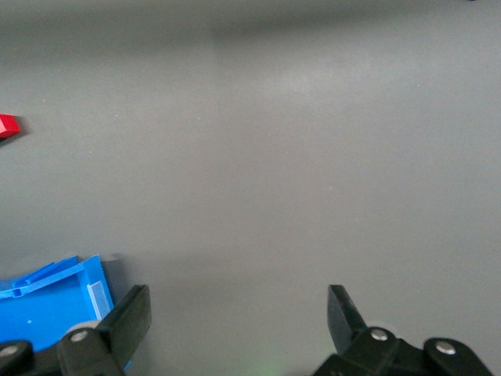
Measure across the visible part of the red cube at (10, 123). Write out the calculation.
Actual size: about 4.3 cm
Edges: (10, 115), (10, 137)
Apparent size = 137 - 115 = 22 px
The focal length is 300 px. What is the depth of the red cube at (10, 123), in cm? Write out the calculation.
Distance = focal length * actual size / apparent size = 300 * 4.3 / 22 = 58.6 cm
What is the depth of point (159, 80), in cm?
58.7
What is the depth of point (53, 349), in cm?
10.7
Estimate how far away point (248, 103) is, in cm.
59.5
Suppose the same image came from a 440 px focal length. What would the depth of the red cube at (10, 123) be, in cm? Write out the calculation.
Distance = focal length * actual size / apparent size = 440 * 4.3 / 22 = 86.0 cm
